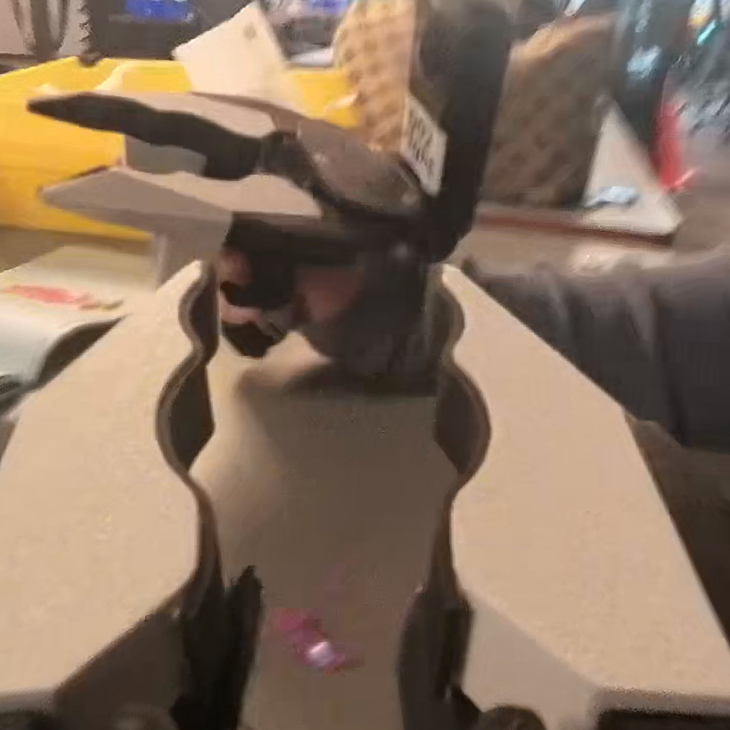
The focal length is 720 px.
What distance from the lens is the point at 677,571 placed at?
0.076 meters

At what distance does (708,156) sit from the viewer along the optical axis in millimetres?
4322

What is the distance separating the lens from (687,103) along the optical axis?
4.795m

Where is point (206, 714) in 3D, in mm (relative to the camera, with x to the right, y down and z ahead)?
(-42, 92, 191)

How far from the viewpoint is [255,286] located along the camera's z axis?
0.286 metres

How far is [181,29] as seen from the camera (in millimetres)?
3580

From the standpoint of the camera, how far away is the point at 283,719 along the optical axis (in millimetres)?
194

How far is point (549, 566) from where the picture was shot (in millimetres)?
76

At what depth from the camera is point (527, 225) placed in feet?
2.082

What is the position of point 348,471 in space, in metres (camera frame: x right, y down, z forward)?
(-0.008, 0.043, 0.299)

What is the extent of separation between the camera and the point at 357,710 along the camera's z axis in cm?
19.9
